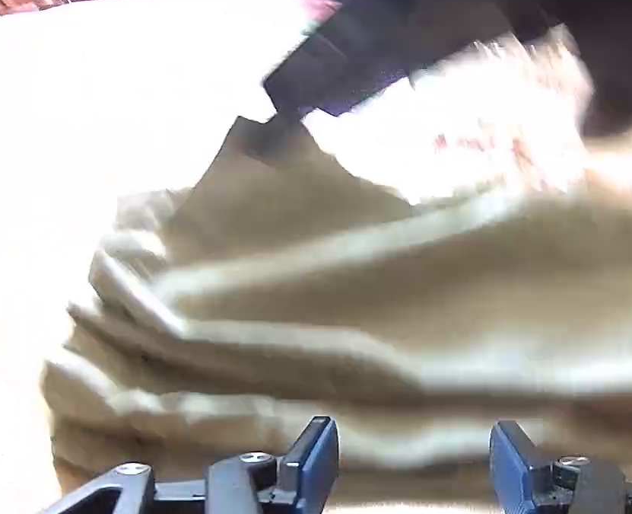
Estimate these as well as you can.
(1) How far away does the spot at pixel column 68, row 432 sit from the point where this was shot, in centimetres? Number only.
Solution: 19.9
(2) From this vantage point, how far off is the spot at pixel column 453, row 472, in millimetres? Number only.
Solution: 185
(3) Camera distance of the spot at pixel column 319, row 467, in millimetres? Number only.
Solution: 114
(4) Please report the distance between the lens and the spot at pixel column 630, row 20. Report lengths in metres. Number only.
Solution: 0.095
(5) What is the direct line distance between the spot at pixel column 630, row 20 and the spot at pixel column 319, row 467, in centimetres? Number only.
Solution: 11.3
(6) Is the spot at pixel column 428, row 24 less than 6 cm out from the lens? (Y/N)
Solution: N
